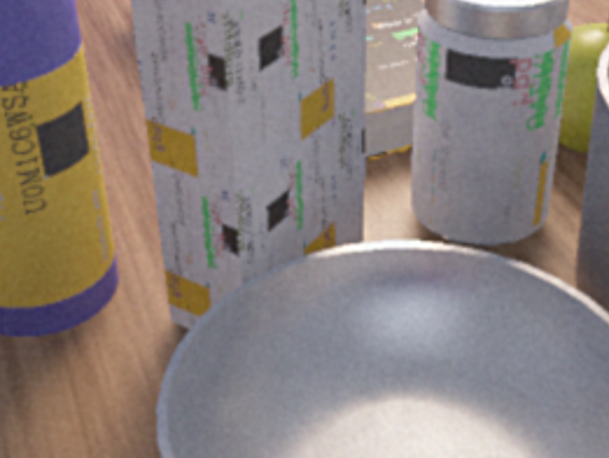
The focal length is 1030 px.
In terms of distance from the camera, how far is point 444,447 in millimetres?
355

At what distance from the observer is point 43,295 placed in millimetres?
405

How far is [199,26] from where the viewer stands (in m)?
0.328

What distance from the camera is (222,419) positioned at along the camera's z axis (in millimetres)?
351

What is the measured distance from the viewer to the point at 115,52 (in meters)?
0.625
